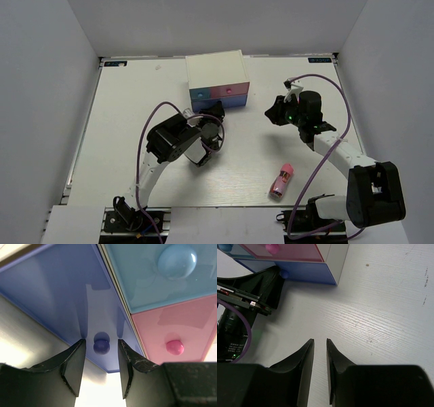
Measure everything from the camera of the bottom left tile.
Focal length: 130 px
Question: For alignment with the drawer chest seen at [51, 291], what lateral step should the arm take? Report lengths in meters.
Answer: Maybe 0.034 m left.

